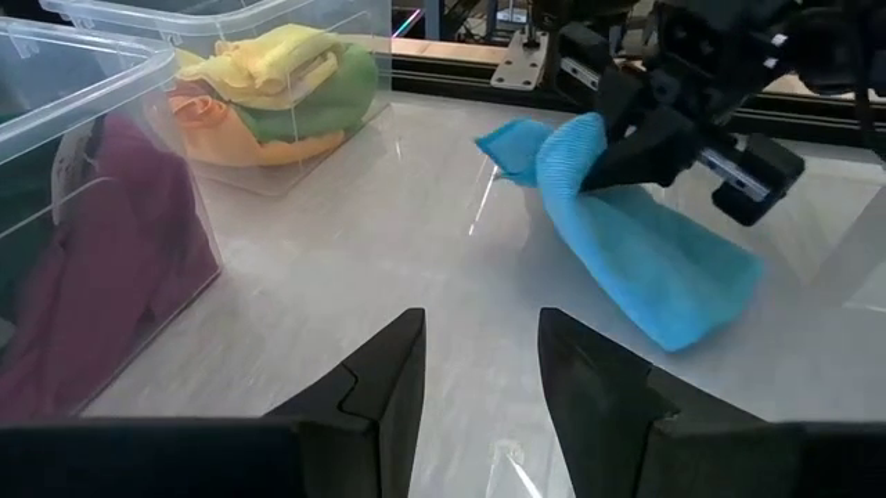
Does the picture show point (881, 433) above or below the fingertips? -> below
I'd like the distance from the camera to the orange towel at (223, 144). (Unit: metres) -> 0.372 meters
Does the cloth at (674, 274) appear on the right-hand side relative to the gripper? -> yes
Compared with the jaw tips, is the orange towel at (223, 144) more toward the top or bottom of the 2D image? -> top
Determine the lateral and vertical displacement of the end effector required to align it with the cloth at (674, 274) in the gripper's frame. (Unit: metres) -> right: 0.129 meters / down: 0.050 meters
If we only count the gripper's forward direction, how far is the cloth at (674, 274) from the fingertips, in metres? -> 0.156 meters
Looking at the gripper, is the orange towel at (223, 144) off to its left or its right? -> left
